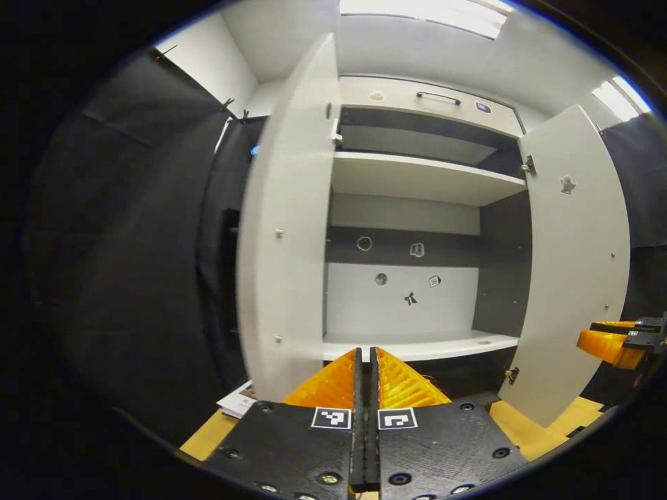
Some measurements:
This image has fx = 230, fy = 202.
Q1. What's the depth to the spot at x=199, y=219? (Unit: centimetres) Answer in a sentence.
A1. The spot at x=199, y=219 appears at a camera distance of 75.4 centimetres.

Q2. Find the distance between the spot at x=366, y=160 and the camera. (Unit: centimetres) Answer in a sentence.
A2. In this image, the depth of the spot at x=366, y=160 is roughly 28.7 centimetres.

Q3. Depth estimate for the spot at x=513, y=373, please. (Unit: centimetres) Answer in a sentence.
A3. The spot at x=513, y=373 lies at roughly 23.1 centimetres from the camera.

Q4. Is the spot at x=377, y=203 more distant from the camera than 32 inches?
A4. no

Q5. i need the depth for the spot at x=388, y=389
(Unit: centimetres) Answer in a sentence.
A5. The spot at x=388, y=389 appears at a camera distance of 8.5 centimetres.

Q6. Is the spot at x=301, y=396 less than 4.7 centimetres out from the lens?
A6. no

